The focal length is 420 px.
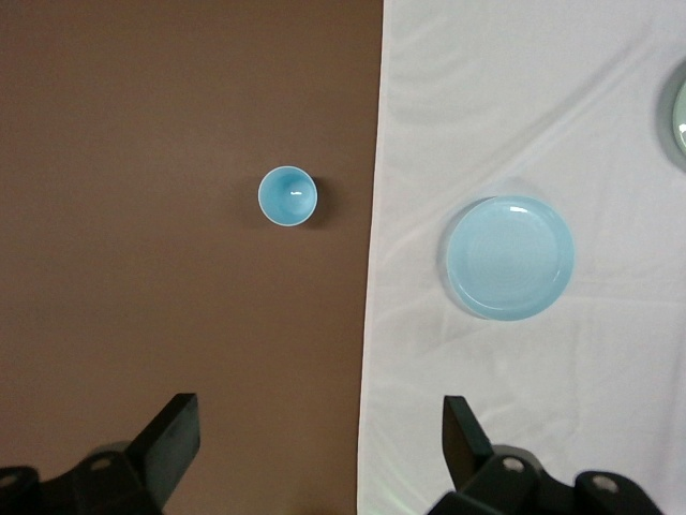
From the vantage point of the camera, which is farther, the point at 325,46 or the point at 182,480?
the point at 182,480

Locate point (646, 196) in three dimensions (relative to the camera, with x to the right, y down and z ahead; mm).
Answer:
(436, -95, 598)

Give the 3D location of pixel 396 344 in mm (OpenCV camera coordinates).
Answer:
(76, 127, 640)

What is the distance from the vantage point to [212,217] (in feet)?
2.05

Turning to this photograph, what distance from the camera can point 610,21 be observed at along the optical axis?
56.8 cm

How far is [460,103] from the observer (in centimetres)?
59.0

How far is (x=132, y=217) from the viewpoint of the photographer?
24.77 inches

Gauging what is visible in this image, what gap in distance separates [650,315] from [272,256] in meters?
0.58

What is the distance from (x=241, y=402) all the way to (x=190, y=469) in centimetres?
15.0

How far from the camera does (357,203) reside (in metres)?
0.61

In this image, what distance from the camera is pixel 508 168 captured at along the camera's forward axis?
1.965 feet

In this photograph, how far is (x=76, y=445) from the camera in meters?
0.68

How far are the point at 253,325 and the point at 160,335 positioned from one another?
0.494 feet

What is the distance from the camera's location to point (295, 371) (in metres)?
0.65

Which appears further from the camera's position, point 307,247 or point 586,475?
point 307,247

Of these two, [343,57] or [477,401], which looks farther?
[477,401]

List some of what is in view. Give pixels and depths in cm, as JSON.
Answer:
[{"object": "blue plate", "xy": [510, 258], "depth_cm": 61.1}, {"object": "blue cup", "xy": [287, 197], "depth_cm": 60.0}]

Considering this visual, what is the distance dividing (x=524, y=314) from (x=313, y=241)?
0.33m
